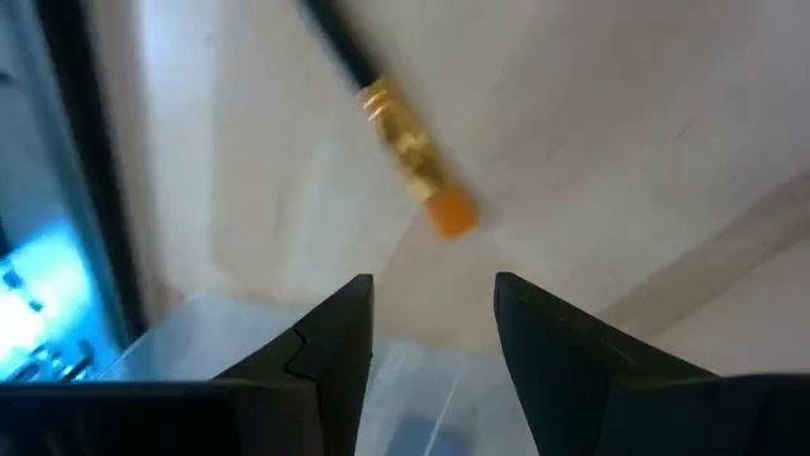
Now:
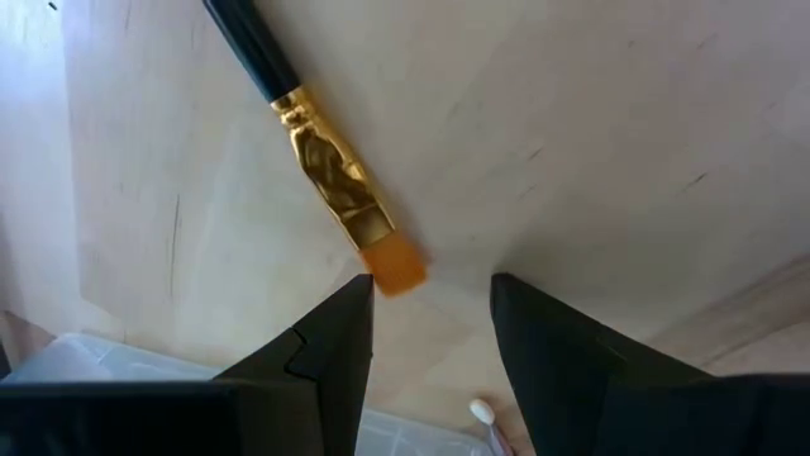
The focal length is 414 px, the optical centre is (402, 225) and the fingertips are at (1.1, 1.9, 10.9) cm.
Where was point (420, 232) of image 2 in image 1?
[471, 182]
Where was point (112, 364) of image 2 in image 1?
[225, 320]
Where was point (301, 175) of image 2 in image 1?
[380, 145]
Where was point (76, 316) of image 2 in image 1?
[202, 277]
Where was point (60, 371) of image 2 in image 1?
[187, 330]
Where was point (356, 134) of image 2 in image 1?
[419, 111]
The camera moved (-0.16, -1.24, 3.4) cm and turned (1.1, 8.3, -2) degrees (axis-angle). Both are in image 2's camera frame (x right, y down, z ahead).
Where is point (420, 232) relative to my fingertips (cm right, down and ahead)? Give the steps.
Match in image 1: (471, 182)
Lens distortion: small
Corrected for the turn = (471, 182) rotated by (-1.1, -8.3, 2) degrees = (412, 192)
Disparity in y = 192 − 232 = -40 px
Pixels from centre = 192 − 225 = -33 px
Depth = (focal length × move down − pixels from centre × move ahead) ÷ disparity = (414 × (-1.24) − (-33) × 3.4) ÷ (-40) = (-513.36 − (-112.2)) ÷ (-40) = -401.16 ÷ (-40) = 10.0 cm
Right of the camera = (x − centre x) × depth ÷ focal length = (420 − 402) × 10.0 ÷ 414 = 0.4 cm
Down from the camera = (y − centre y) × depth ÷ focal length = (232 − 225) × 10.0 ÷ 414 = 0.2 cm
From the fingertips = (right, down, depth) − fingertips = (0.4, 0.2, 10.0) − (1.1, 1.9, 10.9) = (-0.7, -1.7, -0.9) cm
Would the fingertips close on that exact spot? no
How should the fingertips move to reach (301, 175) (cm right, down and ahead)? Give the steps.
Match in image 1: (380, 145)
Lens distortion: small
Corrected for the turn = (380, 145) rotated by (-1.1, -8.3, 2) degrees = (322, 150)
Disparity in y = 150 − 175 = -25 px
Pixels from centre = 150 − 225 = -75 px
Depth = (focal length × move down − pixels from centre × move ahead) ÷ disparity = (414 × (-1.24) − (-75) × 3.4) ÷ (-25) = (-513.36 − (-255)) ÷ (-25) = -258.36 ÷ (-25) = 10.3 cm
Right of the camera = (x − centre x) × depth ÷ focal length = (301 − 402) × 10.3 ÷ 414 = -2.5 cm
Down from the camera = (y − centre y) × depth ÷ focal length = (175 − 225) × 10.3 ÷ 414 = -1.2 cm
From the fingertips = (right, down, depth) − fingertips = (-2.5, -1.2, 10.3) − (1.1, 1.9, 10.9) = (-3.6, -3.1, -0.6) cm
Would the fingertips close on that exact spot? no
